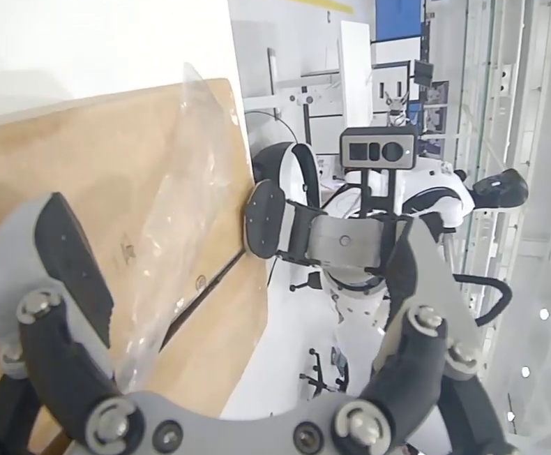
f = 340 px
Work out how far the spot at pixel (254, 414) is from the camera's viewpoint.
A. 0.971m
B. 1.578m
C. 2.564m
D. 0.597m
C
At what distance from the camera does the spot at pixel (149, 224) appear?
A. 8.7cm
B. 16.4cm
B
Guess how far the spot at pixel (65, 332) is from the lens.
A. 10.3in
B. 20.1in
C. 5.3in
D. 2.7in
D
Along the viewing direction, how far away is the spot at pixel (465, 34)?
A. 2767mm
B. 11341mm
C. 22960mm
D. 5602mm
D
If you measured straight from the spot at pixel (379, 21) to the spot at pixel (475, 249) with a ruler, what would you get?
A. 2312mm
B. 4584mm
B
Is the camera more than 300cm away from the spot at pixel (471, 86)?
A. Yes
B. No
A
